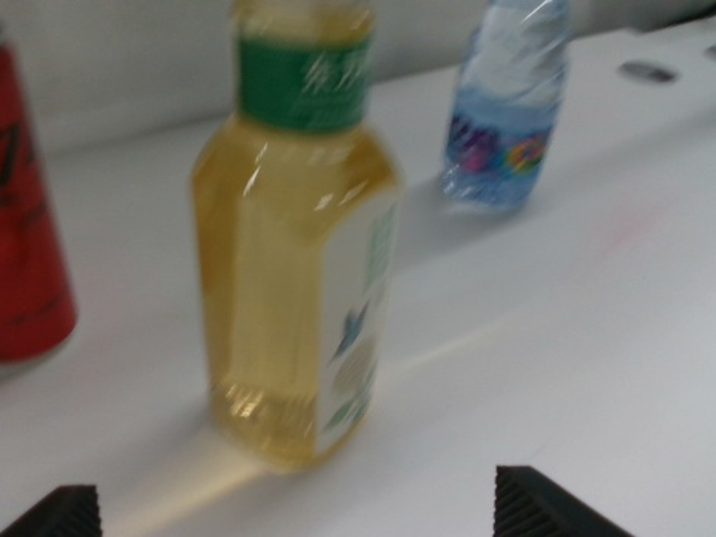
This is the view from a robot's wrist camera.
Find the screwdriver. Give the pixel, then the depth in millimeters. Not in view.
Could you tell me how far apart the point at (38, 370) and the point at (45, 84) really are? Approximately 197 mm.
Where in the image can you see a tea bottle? (297, 254)
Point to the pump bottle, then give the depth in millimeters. Can't see any pump bottle.
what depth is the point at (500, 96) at Approximately 377 mm.
